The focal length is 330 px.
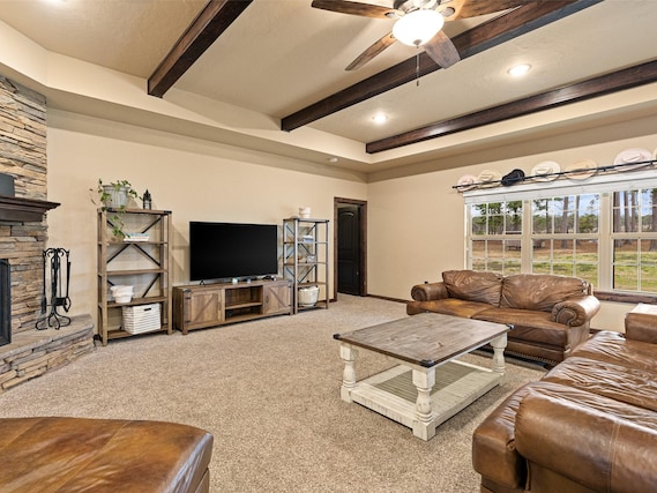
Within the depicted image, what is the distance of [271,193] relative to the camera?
558cm

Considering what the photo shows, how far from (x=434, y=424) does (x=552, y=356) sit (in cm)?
179

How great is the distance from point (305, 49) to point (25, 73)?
2.53 metres

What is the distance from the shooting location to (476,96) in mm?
4152

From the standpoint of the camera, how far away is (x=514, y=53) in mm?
3219

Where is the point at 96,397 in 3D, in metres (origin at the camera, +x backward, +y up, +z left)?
(-2.45, -1.15, 1.77)

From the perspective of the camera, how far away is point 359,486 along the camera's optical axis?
1.64 metres

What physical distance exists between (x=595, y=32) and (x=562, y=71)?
680mm

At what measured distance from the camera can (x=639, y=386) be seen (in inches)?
71.8

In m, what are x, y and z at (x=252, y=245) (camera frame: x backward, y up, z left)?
(-5.01, 0.02, 1.18)

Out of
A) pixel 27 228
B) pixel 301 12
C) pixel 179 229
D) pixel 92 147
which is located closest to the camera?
pixel 301 12

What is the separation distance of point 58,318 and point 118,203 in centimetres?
138

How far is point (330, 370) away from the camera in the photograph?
307 centimetres

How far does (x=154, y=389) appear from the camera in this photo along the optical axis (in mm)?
2602

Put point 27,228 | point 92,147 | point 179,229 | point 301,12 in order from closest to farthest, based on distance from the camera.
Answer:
1. point 301,12
2. point 27,228
3. point 92,147
4. point 179,229

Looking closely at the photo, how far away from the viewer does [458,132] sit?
16.5ft

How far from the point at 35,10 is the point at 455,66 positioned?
373 centimetres

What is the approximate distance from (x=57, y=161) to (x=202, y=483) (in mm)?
4025

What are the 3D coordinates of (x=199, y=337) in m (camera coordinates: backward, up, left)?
(-4.06, -1.14, 1.62)

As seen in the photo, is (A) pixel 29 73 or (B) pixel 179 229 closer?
(A) pixel 29 73

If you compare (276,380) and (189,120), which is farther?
(189,120)

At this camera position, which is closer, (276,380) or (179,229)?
(276,380)

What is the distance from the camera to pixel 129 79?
11.7ft
